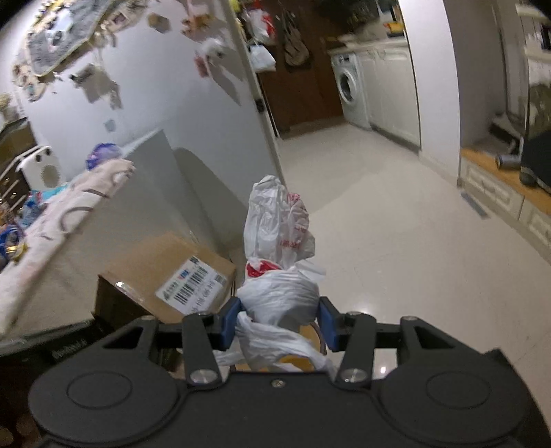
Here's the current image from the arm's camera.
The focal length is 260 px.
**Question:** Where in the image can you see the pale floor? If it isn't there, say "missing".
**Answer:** [395, 224]

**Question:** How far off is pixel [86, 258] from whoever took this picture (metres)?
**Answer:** Approximately 0.35 metres

